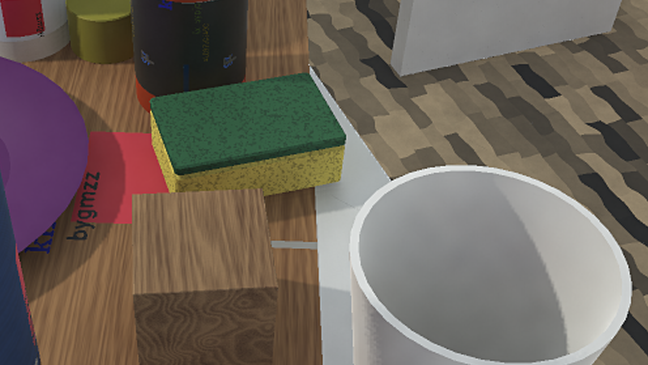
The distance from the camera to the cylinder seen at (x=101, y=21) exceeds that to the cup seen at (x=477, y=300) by 149 mm.
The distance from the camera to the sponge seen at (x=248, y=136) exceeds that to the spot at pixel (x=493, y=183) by 113 mm.
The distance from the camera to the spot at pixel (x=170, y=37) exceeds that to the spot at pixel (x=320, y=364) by 73 mm.
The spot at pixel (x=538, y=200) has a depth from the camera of 344 mm.
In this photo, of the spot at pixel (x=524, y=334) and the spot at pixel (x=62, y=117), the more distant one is the spot at pixel (x=62, y=117).
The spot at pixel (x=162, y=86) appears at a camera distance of 497 mm.
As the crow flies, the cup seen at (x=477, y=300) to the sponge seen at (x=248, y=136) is 146 mm.
